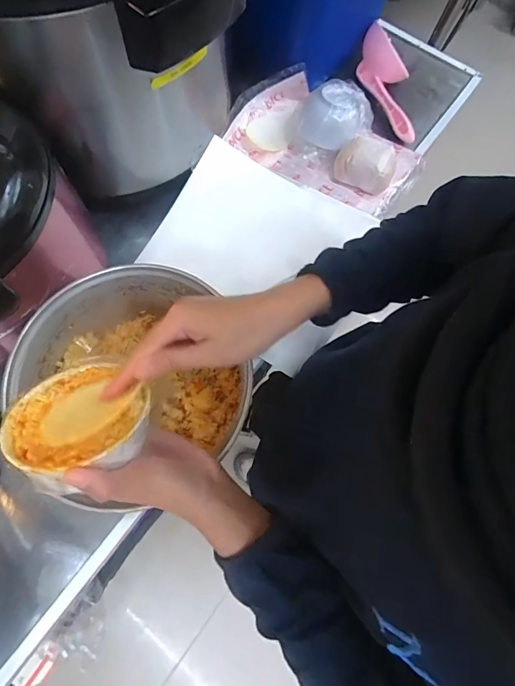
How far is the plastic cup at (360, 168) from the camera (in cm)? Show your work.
Endpoints: (338, 152), (393, 174)
True size ≈ 8.7 cm
Apparent size = sqrt((393 - 338)^2 + (174 - 152)^2) = 59 px
Focal length ≈ 410 px
Depth = focal length * true size / apparent size = 410 * 8.7 / 59 = 60.5 cm
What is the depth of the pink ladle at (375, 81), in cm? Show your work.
Endpoints: (362, 41), (415, 137)
True size ≈ 17.3 cm
Apparent size = sqrt((415 - 362)^2 + (137 - 41)^2) = 110 px
Depth = focal length * true size / apparent size = 410 * 17.3 / 110 = 64.5 cm
